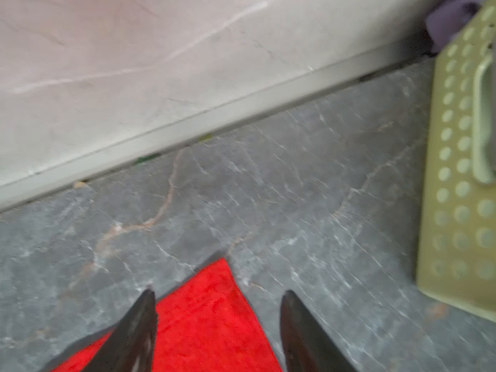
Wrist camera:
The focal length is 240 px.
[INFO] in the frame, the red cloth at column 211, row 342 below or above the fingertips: below
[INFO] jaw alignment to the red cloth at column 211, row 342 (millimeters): left: 5 and down: 87
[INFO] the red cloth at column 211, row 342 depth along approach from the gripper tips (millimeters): 33
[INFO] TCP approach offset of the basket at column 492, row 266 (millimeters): 22
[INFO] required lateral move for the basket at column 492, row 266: right
